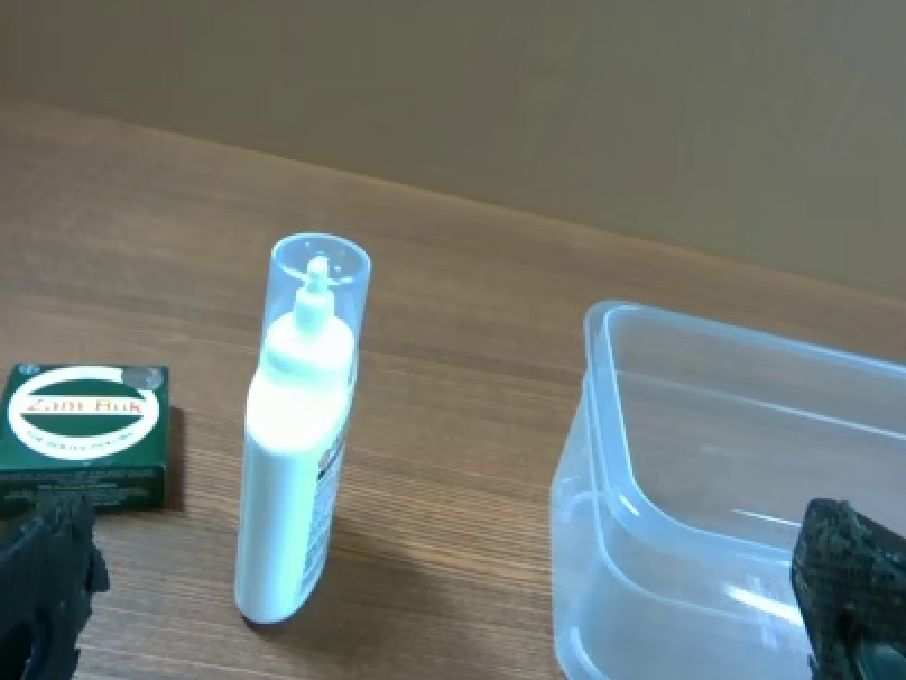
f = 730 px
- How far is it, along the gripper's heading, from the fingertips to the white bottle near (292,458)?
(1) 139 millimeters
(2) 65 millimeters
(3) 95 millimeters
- (3) 95 millimeters
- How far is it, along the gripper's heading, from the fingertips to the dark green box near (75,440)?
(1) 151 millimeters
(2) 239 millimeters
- (1) 151 millimeters
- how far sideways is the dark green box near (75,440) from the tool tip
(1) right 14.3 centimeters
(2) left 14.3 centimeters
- (2) left 14.3 centimeters
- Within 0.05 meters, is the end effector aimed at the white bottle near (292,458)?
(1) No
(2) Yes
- (1) No
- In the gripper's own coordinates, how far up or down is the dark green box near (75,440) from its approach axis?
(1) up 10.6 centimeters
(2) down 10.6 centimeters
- (2) down 10.6 centimeters
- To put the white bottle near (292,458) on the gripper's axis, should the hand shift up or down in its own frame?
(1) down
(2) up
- (1) down
